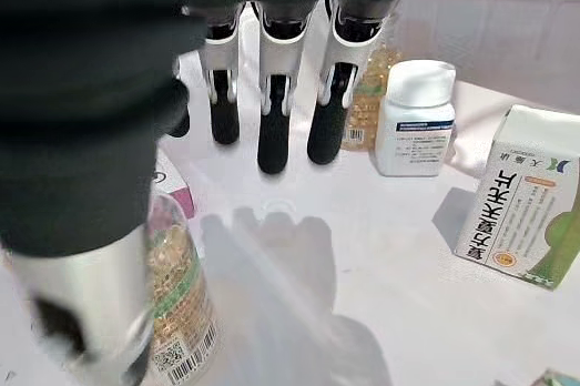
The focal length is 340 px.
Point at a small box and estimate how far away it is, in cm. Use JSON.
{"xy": [531, 194], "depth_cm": 14.0}
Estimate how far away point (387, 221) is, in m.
0.205
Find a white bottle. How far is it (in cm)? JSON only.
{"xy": [414, 117], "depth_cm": 21.2}
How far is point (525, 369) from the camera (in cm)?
13.3
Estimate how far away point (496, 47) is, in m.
0.229
